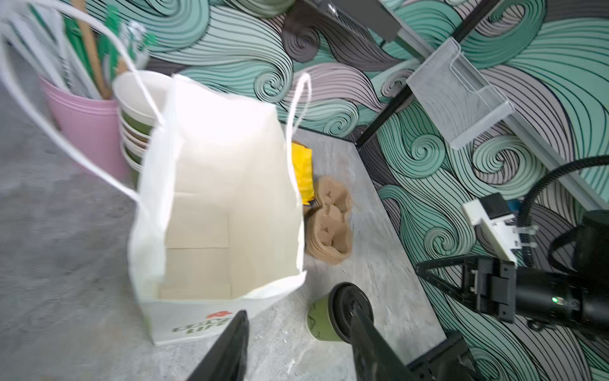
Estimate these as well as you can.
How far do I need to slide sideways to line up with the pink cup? 28.9 centimeters left
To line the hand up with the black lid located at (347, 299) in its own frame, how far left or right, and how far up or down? 8.1 centimeters right, then 22.6 centimeters down
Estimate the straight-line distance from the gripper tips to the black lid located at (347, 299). 30.5 centimeters
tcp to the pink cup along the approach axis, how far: 24.0 centimeters
